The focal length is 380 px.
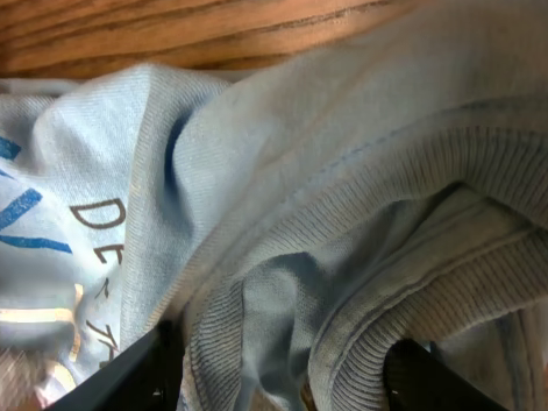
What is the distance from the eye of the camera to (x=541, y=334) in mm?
102

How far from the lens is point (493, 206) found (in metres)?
0.081

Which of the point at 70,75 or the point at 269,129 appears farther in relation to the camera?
the point at 70,75

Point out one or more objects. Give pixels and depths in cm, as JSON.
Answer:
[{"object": "collar", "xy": [453, 264], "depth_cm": 8.0}]

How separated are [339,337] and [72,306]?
0.133m

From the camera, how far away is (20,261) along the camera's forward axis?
0.538ft

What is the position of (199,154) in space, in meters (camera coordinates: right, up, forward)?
(-0.022, 0.015, 0.114)

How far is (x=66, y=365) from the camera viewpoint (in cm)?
17.8

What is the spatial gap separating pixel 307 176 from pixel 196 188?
4.5cm

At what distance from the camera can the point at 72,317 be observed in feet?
0.553

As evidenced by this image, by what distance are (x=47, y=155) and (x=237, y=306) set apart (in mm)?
91

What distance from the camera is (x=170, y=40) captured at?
12.2 cm

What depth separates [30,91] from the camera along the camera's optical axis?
5.65 inches

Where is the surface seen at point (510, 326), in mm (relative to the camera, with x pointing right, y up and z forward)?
(60, -31, 95)

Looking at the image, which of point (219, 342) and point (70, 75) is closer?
point (219, 342)

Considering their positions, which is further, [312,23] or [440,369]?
[312,23]

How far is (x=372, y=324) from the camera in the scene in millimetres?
82
